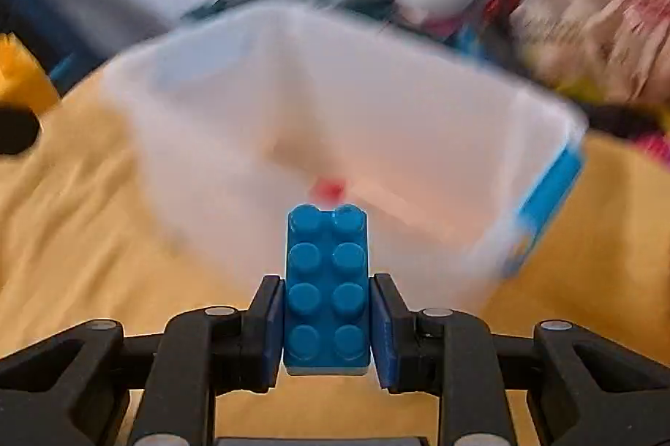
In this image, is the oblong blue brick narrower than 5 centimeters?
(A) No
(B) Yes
(B)
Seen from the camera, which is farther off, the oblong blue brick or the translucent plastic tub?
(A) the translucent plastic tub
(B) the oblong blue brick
(A)
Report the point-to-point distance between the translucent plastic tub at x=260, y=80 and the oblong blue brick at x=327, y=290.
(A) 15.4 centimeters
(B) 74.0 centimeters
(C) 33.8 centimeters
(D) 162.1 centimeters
(C)
